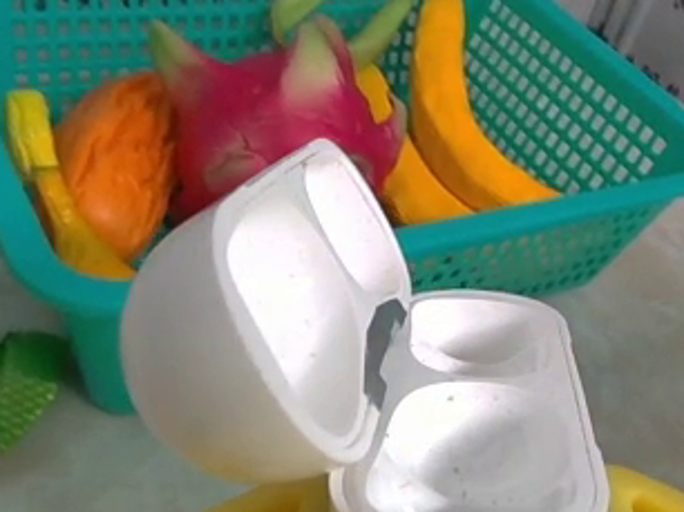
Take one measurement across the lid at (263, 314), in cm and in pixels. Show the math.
Real span ~ 2.1 cm
Opposite edges: (199, 215), (357, 459)
Apparent span = sqrt((357 - 199)**2 + (459 - 215)**2) = 291 px
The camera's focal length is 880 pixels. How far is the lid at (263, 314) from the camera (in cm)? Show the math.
Depth = focal length * real span / apparent span = 880 * 2.1 / 291 = 6.4 cm
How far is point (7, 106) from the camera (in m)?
0.355
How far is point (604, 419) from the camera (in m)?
0.432
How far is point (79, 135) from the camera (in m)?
0.384
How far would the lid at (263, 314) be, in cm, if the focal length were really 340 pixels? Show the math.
Depth = focal length * real span / apparent span = 340 * 2.1 / 291 = 2.5 cm
